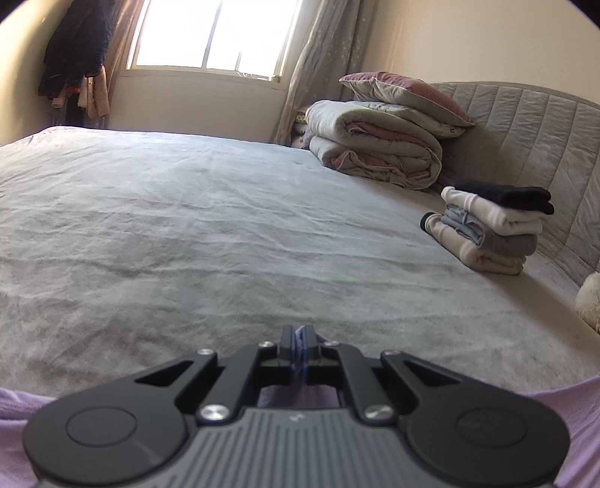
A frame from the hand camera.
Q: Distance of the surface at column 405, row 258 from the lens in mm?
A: 376 millimeters
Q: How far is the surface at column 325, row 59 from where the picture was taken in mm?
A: 1916 millimeters
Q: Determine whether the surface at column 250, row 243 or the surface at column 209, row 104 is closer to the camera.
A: The surface at column 250, row 243
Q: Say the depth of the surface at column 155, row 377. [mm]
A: 73 millimeters
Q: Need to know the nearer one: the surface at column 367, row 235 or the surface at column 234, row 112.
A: The surface at column 367, row 235
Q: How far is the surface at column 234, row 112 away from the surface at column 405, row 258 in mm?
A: 2230 millimeters
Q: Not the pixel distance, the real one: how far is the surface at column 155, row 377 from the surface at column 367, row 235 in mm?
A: 392 millimeters
